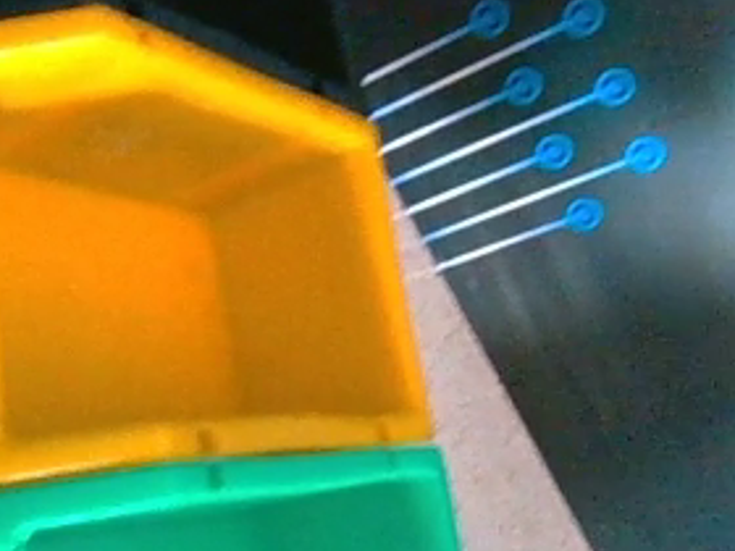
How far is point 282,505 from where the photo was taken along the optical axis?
37.6cm

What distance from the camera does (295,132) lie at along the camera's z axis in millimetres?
350

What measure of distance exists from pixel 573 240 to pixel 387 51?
0.449ft

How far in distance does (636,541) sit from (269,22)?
0.40 meters

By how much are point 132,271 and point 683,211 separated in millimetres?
289

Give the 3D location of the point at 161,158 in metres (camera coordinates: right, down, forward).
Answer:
(-0.070, -0.039, 0.347)

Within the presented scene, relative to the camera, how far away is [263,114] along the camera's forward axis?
0.33 m

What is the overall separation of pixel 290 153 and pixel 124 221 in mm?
65

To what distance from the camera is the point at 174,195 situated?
381 millimetres

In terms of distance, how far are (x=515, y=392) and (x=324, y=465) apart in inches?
12.83

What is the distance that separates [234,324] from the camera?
0.40 m

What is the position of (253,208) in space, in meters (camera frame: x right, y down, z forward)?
(-0.045, -0.025, 0.398)

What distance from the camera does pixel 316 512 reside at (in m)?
0.37

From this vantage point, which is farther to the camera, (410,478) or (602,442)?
(602,442)

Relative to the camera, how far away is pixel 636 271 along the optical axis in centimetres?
54.9

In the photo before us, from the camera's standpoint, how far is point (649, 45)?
1.621 ft

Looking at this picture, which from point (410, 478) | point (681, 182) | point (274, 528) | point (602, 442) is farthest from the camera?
point (602, 442)

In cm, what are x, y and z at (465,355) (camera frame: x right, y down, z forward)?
(5.4, 4.5, 57.8)

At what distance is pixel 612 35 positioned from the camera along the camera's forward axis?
49.7cm

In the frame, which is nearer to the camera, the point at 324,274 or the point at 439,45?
the point at 324,274

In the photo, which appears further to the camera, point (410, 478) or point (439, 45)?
point (439, 45)

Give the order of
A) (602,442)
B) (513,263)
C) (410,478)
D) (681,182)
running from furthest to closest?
(602,442)
(513,263)
(681,182)
(410,478)

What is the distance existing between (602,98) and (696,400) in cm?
17.8
